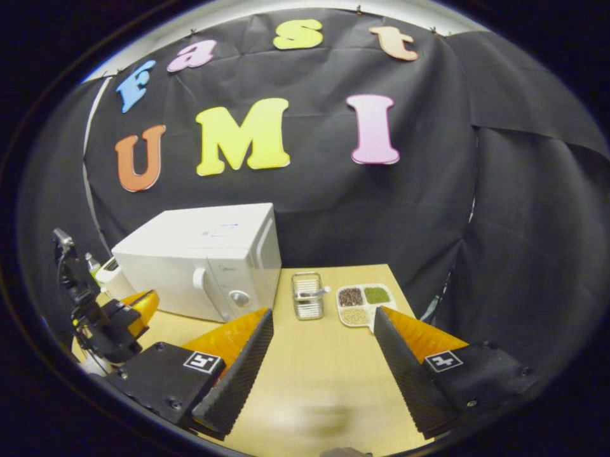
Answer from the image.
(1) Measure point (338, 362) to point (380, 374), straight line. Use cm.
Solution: 9.9 centimeters
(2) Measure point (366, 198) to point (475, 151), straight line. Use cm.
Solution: 55.6 centimeters
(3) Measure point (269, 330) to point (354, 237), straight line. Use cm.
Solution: 69.7 centimeters
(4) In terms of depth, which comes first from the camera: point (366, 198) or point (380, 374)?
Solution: point (380, 374)
